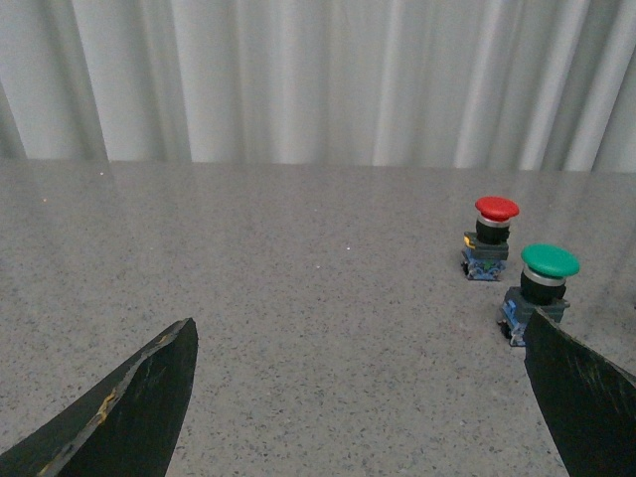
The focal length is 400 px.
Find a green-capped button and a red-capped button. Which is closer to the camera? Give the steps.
Green-capped button: at (551, 260), depth ≈ 27.8 cm
Red-capped button: at (498, 209), depth ≈ 35.1 cm
Compare the depths: 27.8 < 35.1
Closer to the camera: green-capped button
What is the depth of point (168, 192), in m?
0.575
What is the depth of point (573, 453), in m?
0.083
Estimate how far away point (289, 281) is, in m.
0.382
